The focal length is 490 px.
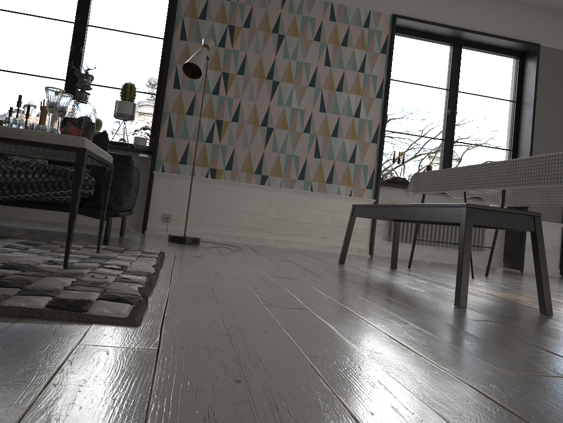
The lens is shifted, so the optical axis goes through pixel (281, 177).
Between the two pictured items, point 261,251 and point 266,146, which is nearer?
point 261,251

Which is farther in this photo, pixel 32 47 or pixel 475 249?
pixel 32 47

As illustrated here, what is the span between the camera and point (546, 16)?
5696 mm

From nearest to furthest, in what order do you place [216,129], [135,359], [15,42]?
[135,359], [216,129], [15,42]

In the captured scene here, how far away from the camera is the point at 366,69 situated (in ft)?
17.1

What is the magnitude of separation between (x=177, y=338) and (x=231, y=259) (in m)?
2.01

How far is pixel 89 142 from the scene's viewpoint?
1.88 meters

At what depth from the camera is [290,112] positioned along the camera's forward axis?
5020mm

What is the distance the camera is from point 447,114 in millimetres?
5584

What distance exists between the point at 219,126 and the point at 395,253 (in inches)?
85.4

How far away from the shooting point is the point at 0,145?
2.02 metres

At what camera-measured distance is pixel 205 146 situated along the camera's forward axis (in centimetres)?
483

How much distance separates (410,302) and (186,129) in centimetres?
327

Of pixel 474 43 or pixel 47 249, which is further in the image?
pixel 474 43

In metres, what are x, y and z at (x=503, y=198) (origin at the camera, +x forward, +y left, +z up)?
(4.02, -1.84, -0.16)

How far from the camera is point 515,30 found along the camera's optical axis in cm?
560

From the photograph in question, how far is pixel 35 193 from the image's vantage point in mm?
2864

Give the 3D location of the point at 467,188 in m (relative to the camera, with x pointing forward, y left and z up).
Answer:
(3.22, -1.23, -0.07)

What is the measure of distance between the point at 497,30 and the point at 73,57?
4.62 meters

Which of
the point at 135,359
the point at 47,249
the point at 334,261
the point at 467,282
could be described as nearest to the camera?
the point at 135,359

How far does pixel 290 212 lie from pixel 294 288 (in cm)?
287

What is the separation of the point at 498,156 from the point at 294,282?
42040 mm

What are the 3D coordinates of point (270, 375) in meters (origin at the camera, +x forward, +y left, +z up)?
(0.91, 0.02, -0.37)
